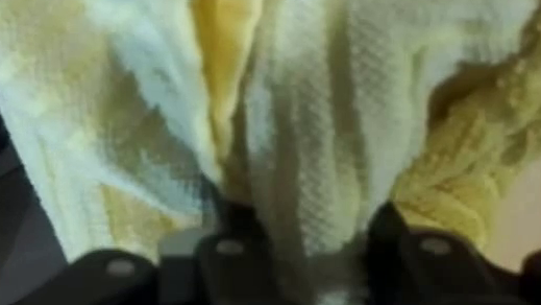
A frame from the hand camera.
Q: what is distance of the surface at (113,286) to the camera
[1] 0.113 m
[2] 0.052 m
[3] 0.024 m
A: 1
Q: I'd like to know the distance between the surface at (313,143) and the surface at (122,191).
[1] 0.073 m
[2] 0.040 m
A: 2
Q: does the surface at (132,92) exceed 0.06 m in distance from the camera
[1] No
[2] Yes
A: 2
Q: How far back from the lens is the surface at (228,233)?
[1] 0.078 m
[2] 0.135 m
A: 2
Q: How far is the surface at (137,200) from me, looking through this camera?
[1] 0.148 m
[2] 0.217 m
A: 1
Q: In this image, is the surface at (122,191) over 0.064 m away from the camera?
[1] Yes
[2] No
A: 1
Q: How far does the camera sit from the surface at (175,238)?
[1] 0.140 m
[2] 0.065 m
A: 1
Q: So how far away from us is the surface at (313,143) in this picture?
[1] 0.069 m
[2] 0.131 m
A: 2
